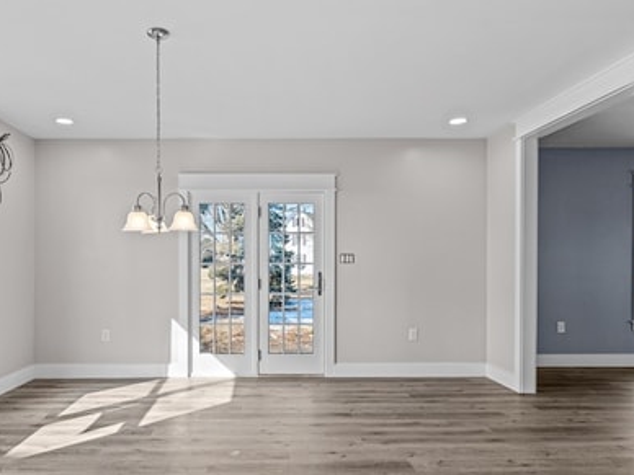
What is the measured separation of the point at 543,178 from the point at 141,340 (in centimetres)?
509

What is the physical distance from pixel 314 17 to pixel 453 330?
3.87 m

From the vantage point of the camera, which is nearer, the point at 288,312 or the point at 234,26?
the point at 234,26

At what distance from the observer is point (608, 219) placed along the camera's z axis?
6.80 metres

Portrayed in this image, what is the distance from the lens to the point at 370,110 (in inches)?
188

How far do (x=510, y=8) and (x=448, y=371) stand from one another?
3818mm

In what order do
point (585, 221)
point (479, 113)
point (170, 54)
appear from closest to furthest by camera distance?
point (170, 54), point (479, 113), point (585, 221)

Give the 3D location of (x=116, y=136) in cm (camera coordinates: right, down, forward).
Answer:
(-209, -105, 535)

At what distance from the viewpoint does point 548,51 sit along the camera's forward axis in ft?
12.0

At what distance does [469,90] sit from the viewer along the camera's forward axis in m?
4.39

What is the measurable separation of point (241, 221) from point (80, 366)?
2300mm

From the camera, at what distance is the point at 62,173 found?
5378mm

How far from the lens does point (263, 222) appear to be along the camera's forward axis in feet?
18.4

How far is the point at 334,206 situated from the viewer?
571 cm

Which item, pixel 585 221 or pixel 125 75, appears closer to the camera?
pixel 125 75

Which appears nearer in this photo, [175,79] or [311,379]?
[175,79]

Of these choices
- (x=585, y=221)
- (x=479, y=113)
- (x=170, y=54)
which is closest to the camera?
(x=170, y=54)

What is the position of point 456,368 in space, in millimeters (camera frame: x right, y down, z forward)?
(1474, 1413, 5778)

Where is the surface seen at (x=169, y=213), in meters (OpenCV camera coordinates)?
(-1.60, -0.26, 5.54)

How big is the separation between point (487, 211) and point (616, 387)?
2149 millimetres

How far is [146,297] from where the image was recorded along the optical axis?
5405mm

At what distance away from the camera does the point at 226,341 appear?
5.52 metres

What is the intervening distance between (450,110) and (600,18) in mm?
1710
